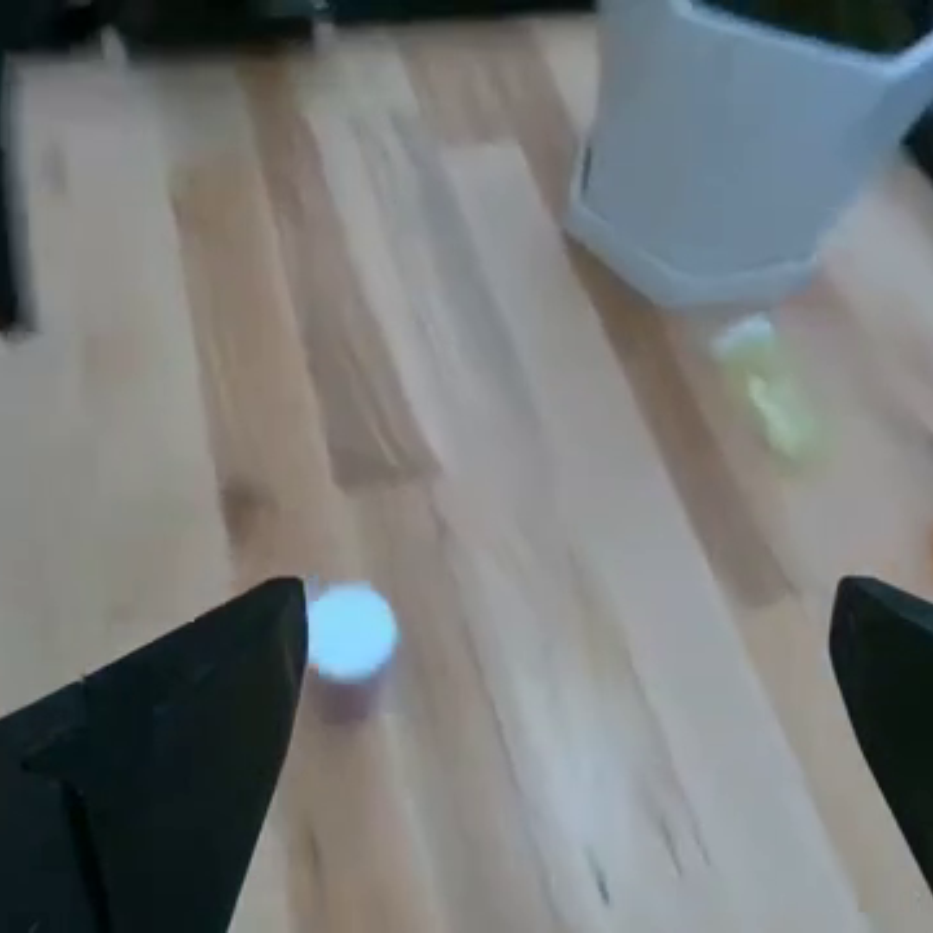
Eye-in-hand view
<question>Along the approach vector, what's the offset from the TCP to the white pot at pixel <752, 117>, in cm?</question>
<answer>23.5</answer>
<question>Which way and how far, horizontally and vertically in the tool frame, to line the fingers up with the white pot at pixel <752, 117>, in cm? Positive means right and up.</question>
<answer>(8.1, 6.8)</answer>
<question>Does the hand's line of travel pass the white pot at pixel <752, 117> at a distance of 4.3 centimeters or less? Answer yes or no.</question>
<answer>No.</answer>
